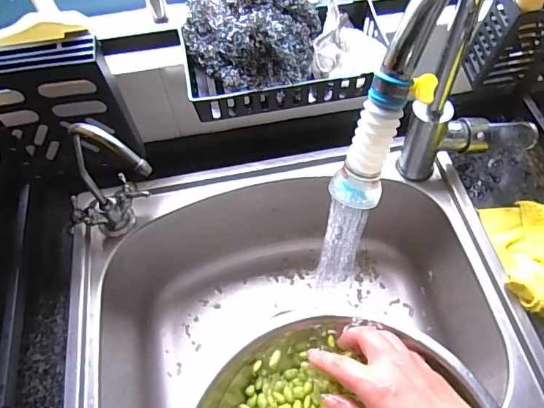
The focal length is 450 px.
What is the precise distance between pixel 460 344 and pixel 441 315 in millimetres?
52

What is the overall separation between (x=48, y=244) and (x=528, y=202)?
1.928ft

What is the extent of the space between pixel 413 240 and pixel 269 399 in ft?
1.260

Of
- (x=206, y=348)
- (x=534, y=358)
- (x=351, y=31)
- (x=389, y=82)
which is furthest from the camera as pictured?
(x=206, y=348)

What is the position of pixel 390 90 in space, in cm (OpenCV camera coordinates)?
(8.1, -7.8, 30.6)

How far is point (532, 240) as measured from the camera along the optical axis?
521mm

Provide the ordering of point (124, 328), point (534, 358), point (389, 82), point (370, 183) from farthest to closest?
point (124, 328) > point (534, 358) > point (370, 183) > point (389, 82)

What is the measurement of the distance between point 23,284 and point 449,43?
50.0cm

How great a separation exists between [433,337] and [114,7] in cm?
61.2

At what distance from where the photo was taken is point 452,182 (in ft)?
1.897

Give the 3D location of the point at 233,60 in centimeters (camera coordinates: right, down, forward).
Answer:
(-3.2, -12.1, 38.1)

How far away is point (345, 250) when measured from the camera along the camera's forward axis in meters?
0.393

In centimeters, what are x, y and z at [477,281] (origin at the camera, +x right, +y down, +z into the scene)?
(23.7, 8.9, 51.7)

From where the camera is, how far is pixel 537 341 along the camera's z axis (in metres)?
0.467

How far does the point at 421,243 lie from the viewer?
68.1cm

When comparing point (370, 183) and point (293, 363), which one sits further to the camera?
point (293, 363)

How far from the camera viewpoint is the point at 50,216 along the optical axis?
0.581 m

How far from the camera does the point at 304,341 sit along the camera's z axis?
0.416m

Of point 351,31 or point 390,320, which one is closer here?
point 351,31

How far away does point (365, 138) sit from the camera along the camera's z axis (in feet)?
1.071

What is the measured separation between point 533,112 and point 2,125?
0.620 metres

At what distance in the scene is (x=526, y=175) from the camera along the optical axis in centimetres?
59.0

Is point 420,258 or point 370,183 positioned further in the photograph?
point 420,258
